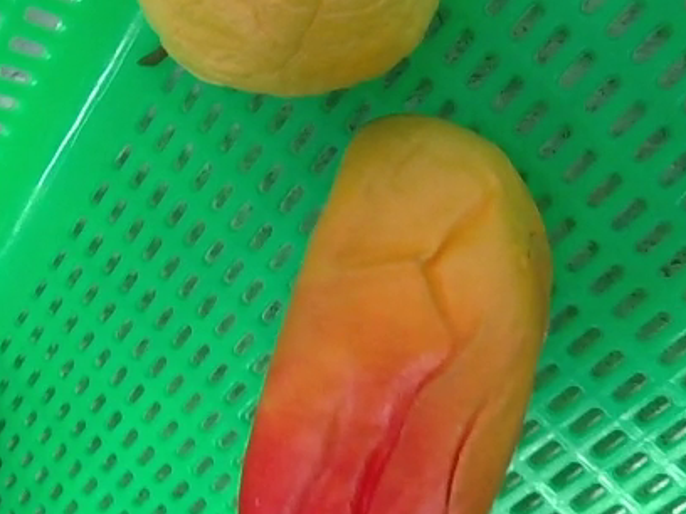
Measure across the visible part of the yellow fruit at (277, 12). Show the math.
True span ≈ 4.7 cm
Edges: (145, 12), (434, 12)
Apparent span = 434 - 145 = 289 px
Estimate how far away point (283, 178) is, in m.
0.15
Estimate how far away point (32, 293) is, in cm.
17.7
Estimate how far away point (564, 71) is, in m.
0.12
